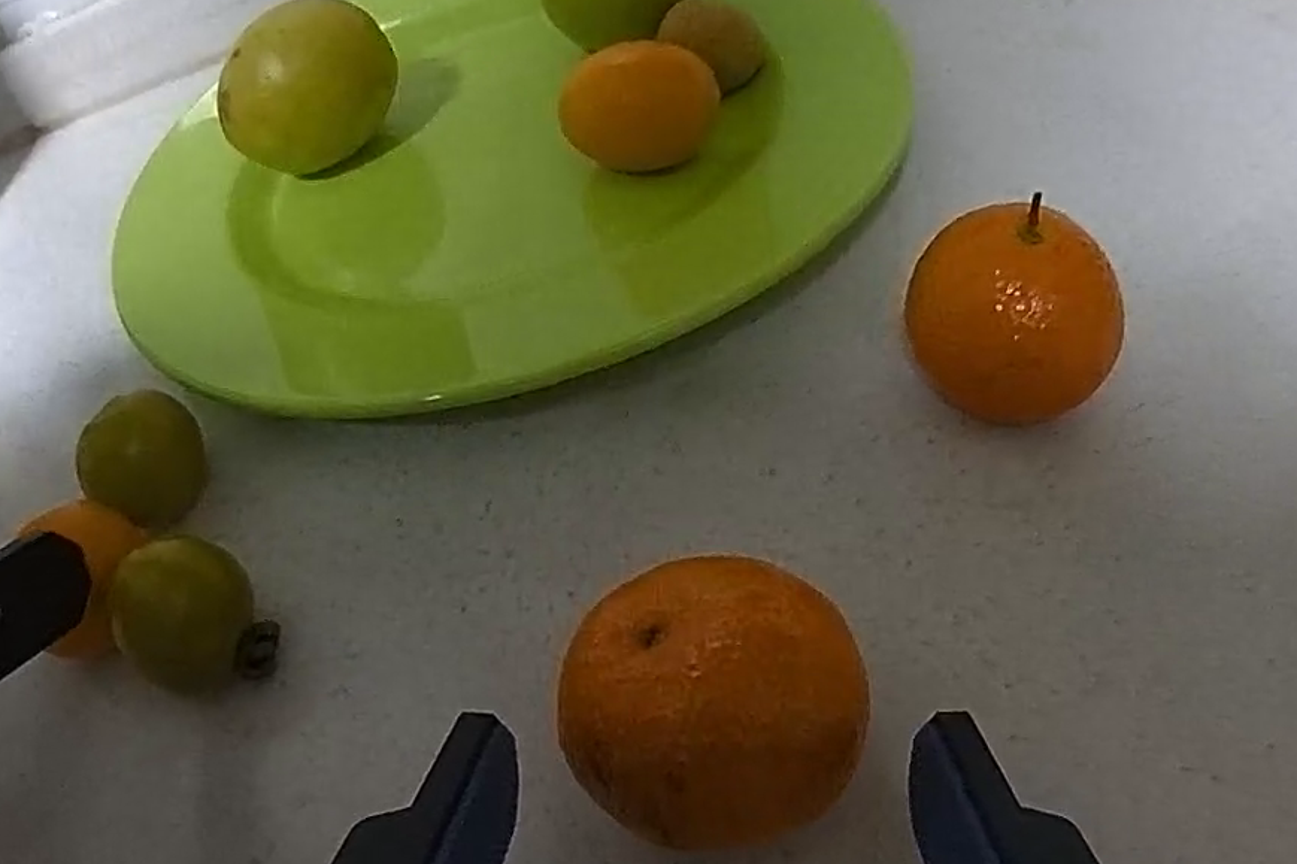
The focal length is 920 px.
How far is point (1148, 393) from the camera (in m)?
0.174
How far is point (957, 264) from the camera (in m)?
0.156
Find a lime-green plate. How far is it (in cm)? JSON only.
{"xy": [455, 263], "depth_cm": 20.5}
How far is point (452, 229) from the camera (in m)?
0.214
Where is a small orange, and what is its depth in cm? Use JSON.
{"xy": [1011, 296], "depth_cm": 15.0}
